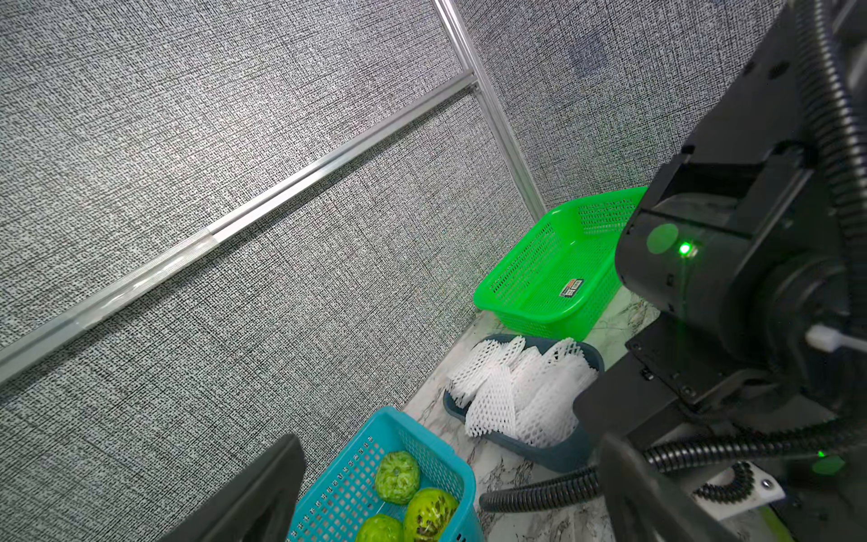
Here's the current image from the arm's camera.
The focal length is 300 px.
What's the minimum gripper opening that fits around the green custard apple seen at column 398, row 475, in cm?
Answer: 6.4 cm.
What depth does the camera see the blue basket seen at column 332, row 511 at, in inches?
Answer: 17.7 in.
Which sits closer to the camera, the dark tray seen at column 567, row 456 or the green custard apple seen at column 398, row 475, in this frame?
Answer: The dark tray.
